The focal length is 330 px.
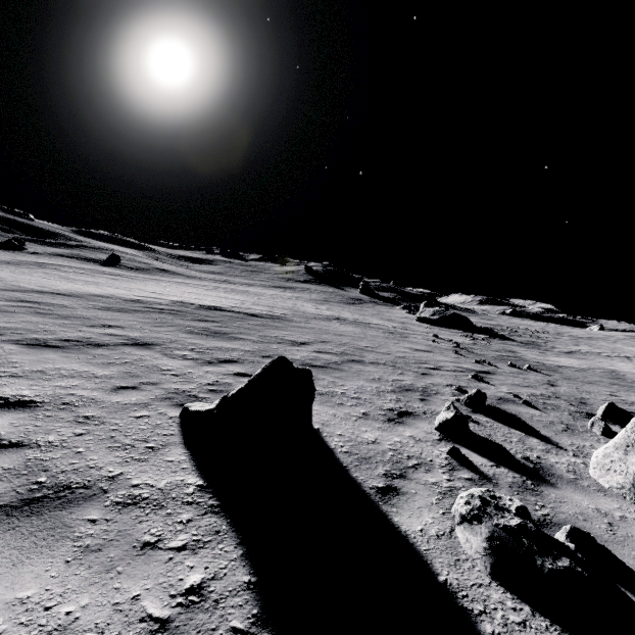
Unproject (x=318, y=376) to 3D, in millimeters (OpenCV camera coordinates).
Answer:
(8, 1404, 7772)

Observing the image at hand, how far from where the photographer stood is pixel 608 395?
441 inches

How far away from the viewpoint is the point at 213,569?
218 centimetres

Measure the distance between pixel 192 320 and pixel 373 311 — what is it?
29937 millimetres

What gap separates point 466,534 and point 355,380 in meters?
5.12

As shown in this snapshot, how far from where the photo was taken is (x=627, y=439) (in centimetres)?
453

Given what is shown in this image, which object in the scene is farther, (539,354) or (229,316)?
(539,354)

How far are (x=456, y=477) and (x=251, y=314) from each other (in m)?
14.1

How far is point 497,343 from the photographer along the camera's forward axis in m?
25.6

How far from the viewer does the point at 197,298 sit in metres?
20.4

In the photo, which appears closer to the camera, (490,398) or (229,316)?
(490,398)

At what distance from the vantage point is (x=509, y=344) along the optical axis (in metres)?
27.2

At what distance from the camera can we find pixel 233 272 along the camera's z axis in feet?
247

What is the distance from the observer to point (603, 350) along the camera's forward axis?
30381 mm

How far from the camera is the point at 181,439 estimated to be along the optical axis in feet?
12.5

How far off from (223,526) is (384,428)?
3.25 metres

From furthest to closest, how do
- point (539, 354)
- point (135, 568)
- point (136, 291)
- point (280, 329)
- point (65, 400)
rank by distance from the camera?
1. point (539, 354)
2. point (136, 291)
3. point (280, 329)
4. point (65, 400)
5. point (135, 568)

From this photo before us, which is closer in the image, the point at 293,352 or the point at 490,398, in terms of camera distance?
the point at 490,398

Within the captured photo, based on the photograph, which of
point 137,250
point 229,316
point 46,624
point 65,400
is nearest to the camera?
point 46,624

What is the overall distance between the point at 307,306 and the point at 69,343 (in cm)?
2246

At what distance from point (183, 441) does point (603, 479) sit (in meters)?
5.71

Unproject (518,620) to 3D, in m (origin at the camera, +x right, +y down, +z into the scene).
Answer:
(1.36, 2.06, 2.21)

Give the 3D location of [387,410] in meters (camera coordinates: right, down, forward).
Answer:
(1.31, 1.76, 6.14)
